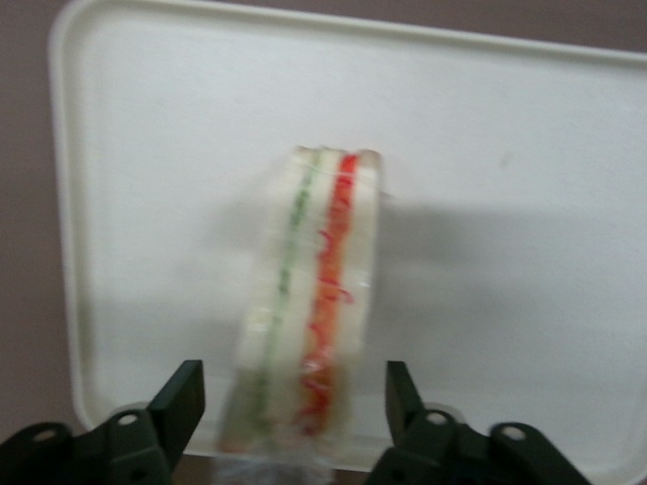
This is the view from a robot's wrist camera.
Along the camera's viewing axis, the cream tray seen at (505, 202) is 22cm out.
Along the camera's viewing axis, the spot at pixel (171, 188) is 22cm out.
Along the camera's viewing axis, the sandwich seen at (308, 323) is 16cm out.
Along the camera's viewing axis, the spot at pixel (252, 256) is 23cm out.
Along the camera's viewing axis, the spot at pixel (95, 408) is 26cm out.
Along the camera's viewing axis, the spot at pixel (36, 400) is 26cm out.
In camera coordinates, the spot at pixel (154, 86) has a depth of 21cm.
